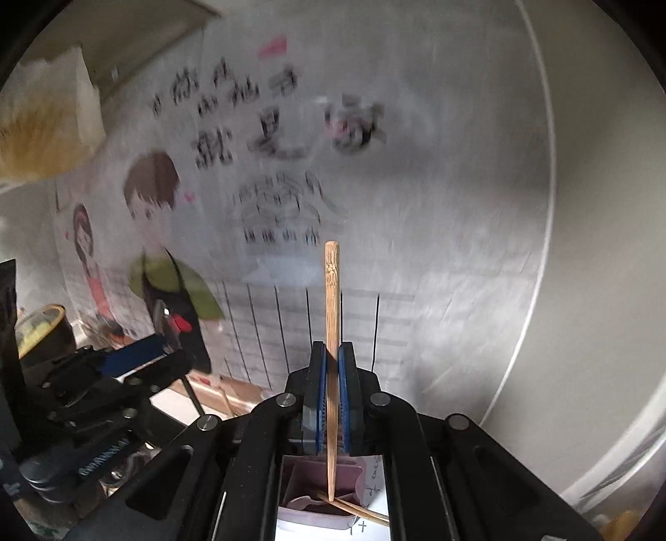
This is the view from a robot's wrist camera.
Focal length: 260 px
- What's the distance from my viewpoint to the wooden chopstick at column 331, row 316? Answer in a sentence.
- Seen from the camera, the wooden chopstick at column 331, row 316 lies at a depth of 11.4 cm.
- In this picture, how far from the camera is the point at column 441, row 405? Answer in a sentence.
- Looking through the camera, the point at column 441, row 405 is about 31.5 cm away.
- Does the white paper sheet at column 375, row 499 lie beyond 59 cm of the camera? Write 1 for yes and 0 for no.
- 0
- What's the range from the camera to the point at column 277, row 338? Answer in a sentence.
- The camera is separated from the point at column 277, row 338 by 34.0 cm.
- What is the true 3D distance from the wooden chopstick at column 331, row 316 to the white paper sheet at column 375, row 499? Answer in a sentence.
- Between the wooden chopstick at column 331, row 316 and the white paper sheet at column 375, row 499, the distance is 37.8 cm.
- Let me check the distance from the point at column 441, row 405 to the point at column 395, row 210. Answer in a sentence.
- In the real scene, the point at column 441, row 405 and the point at column 395, row 210 are separated by 27.7 cm, point to point.
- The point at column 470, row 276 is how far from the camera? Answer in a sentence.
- The camera is separated from the point at column 470, row 276 by 23.7 cm.
